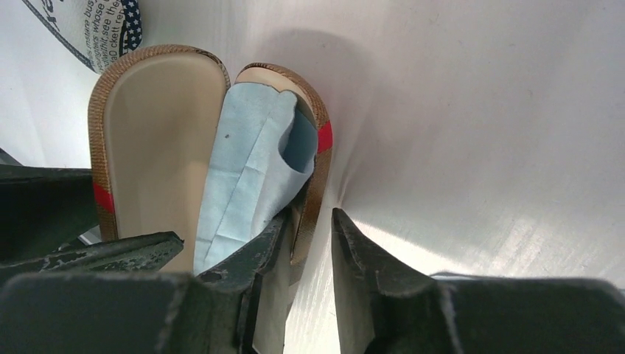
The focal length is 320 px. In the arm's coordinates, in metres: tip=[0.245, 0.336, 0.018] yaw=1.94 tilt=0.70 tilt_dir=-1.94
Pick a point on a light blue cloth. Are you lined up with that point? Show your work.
Light blue cloth: at (261, 166)
Where the gripper would land if lowered straight down: (323, 203)
Gap right in the image ≈ -0.010 m
Gap up in the image ≈ 0.030 m
Image right, in the arm's axes = (cos(yaw), sin(yaw)) = (cos(1.94), sin(1.94)) = (-0.361, 0.933)
Image up, in the arm's axes = (-sin(yaw), cos(yaw)) = (-0.933, -0.361)
Move = gap right × image right + gap up × image up = -0.010 × (-0.361, 0.933) + 0.030 × (-0.933, -0.361) = (-0.024, -0.020) m
Goal = tip + move = (0.245, 0.336) + (-0.024, -0.020) = (0.221, 0.316) m
Distance to move = √((-0.024)² + (-0.020)²) = 0.031 m
Lined up (within 0.02 m)? 0.031 ≥ 0.02, so no
